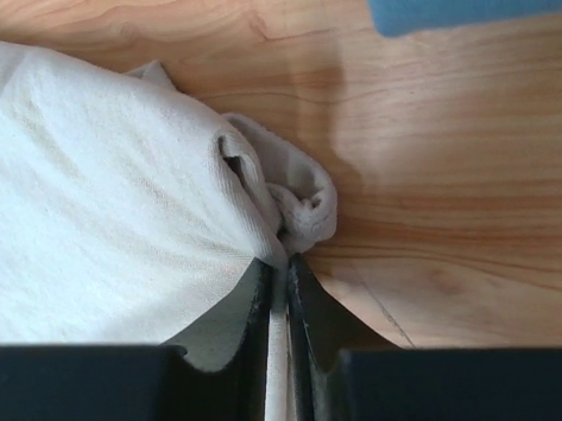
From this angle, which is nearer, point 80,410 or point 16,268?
point 80,410

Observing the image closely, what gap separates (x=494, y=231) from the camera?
0.107m

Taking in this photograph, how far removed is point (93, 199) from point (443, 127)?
13.1 cm

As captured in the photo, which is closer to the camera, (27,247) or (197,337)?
(197,337)

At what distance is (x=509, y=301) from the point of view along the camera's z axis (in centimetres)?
11.3

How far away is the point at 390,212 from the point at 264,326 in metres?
0.045

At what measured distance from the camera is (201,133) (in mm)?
126

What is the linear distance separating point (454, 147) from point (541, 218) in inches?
0.95

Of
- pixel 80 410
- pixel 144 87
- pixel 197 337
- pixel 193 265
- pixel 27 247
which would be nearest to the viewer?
pixel 80 410

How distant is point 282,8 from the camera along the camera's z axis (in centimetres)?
11.2

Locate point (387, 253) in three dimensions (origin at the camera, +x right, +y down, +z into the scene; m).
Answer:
(0.030, 0.012, 0.128)

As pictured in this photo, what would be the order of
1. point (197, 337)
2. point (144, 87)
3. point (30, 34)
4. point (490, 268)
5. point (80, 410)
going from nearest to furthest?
1. point (80, 410)
2. point (197, 337)
3. point (490, 268)
4. point (144, 87)
5. point (30, 34)

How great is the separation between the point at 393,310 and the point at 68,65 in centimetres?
13.3

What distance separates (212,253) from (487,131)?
3.59 inches

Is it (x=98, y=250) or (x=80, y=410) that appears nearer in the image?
(x=80, y=410)

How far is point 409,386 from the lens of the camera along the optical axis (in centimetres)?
3.2

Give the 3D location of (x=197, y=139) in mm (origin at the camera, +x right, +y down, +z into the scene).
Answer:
(-23, -20, 127)

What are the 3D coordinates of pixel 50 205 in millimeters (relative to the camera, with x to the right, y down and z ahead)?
(-99, -2, 197)

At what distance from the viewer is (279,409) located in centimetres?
16.5

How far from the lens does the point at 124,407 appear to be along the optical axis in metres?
0.031

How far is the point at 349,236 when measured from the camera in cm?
13.3

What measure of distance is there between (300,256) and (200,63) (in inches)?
2.57

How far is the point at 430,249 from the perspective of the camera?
0.391ft
